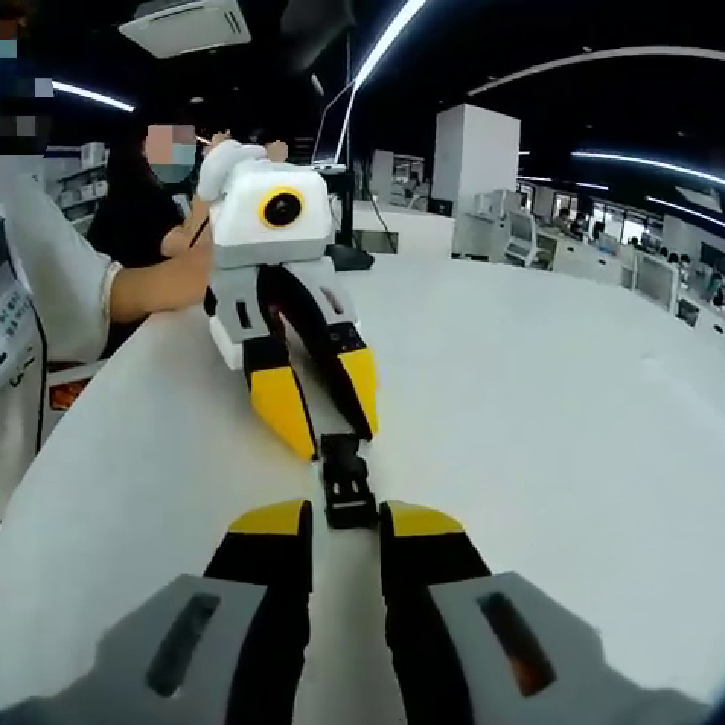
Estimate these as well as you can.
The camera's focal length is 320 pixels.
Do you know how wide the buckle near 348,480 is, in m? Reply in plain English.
The width of the buckle near 348,480 is 0.020 m.
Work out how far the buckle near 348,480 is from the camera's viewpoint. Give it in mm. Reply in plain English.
The buckle near 348,480 appears at a camera distance of 137 mm.
